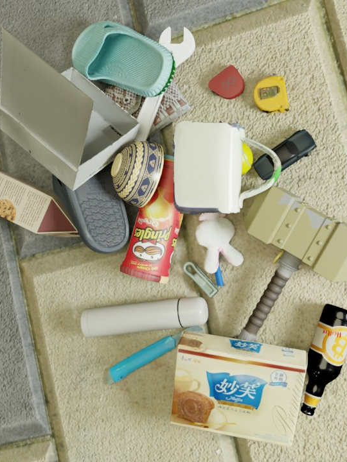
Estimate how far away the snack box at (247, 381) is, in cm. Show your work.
Opposite edges: (174, 375), (302, 397)
Real size across the view ≈ 21.1 cm
Size in the image = √((302 - 174)² + (397 - 375)²) = 130 px
Focal length ≈ 590 px
Distance = focal length · real size / size in the image = 590 · 21.1 / 130 = 95.8 cm
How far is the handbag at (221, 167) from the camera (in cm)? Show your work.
Opposite edges: (174, 167), (281, 167)
Real size across the view ≈ 17.3 cm
Size in the image = 281 - 174 = 107 px
Distance = focal length · real size / size in the image = 590 · 17.3 / 107 = 95.4 cm
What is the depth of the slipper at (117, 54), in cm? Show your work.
Opposite edges: (74, 43), (173, 75)
Real size across the view ≈ 18.2 cm
Size in the image = √((173 - 74)² + (75 - 43)²) = 104 px
Distance = focal length · real size / size in the image = 590 · 18.2 / 104 = 103.2 cm
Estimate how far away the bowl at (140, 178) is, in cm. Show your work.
Opposite edges: (137, 141), (137, 207)
Real size across the view ≈ 11.2 cm
Size in the image = 207 - 141 = 66 px
Distance = focal length · real size / size in the image = 590 · 11.2 / 66 = 100.1 cm
